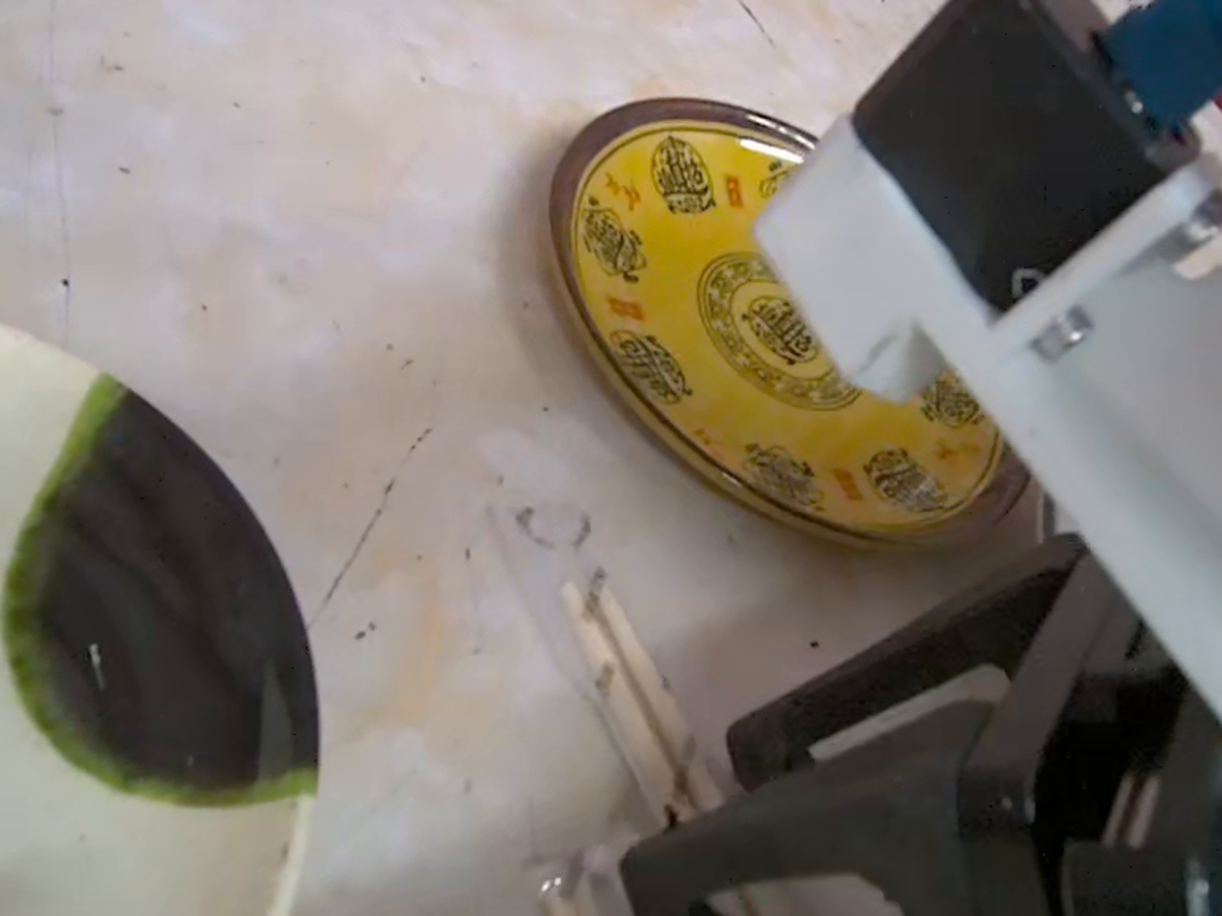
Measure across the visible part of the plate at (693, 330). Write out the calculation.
True size ≈ 13.8 cm
Edge pixels: (615, 112), (890, 545)
Size in the image = sqrt((890 - 615)^2 + (545 - 112)^2) = 513 px
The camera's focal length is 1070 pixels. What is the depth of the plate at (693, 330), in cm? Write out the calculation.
Depth = focal length * true size / size in the image = 1070 * 13.8 / 513 = 28.8 cm
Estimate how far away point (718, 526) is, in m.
0.254
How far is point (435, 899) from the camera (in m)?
0.175
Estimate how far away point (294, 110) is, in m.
0.269
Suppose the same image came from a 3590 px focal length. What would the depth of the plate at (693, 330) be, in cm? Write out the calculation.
Depth = focal length * true size / size in the image = 3590 * 13.8 / 513 = 96.6 cm
